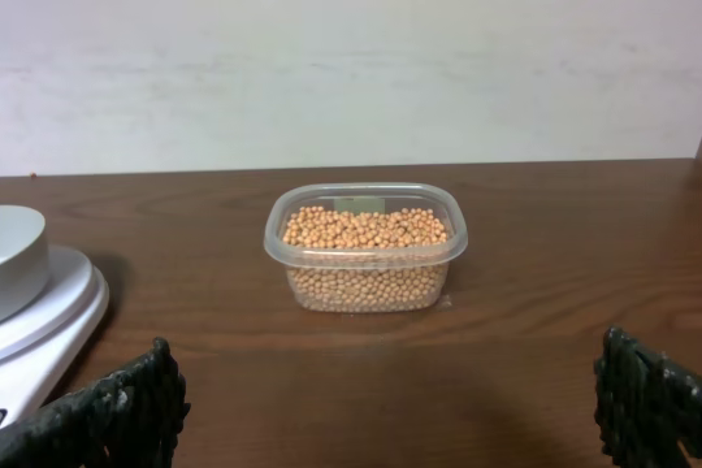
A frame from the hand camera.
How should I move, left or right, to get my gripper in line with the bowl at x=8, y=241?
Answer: left
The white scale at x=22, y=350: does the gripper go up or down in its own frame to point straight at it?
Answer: down
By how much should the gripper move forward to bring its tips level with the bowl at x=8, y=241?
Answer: approximately 8.8 inches
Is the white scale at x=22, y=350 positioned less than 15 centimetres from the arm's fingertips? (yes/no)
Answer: no
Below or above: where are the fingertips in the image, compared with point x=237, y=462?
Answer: above
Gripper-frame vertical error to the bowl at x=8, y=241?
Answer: 2.9 inches down
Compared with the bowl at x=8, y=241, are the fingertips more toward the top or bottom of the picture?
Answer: bottom
